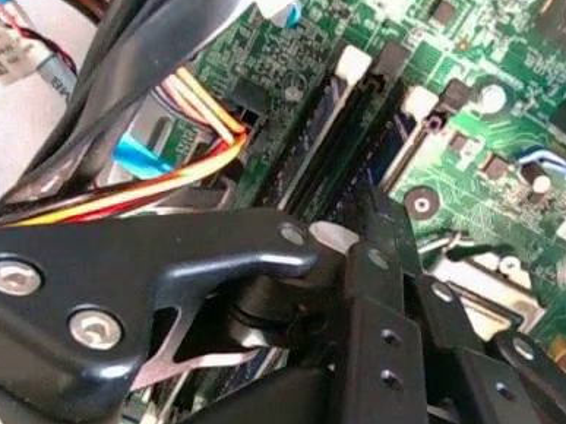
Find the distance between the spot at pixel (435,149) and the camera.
roughly 0.179 m
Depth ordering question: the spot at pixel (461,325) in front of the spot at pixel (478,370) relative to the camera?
no
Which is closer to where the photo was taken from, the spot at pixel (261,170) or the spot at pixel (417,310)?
the spot at pixel (417,310)
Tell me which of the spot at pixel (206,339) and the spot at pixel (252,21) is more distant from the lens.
the spot at pixel (252,21)
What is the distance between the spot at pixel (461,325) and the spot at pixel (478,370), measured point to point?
roughly 0.022 m
